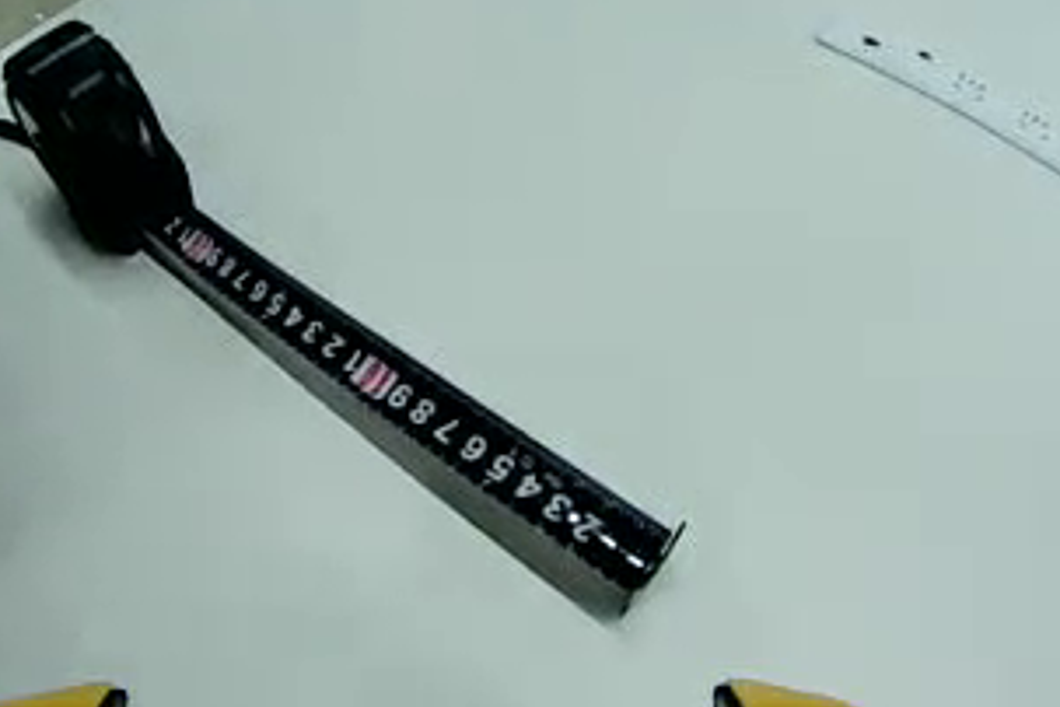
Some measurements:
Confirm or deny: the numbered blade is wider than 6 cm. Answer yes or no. No.
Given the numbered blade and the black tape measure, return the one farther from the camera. black tape measure
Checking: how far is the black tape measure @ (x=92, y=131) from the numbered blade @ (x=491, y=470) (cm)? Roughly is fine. 19
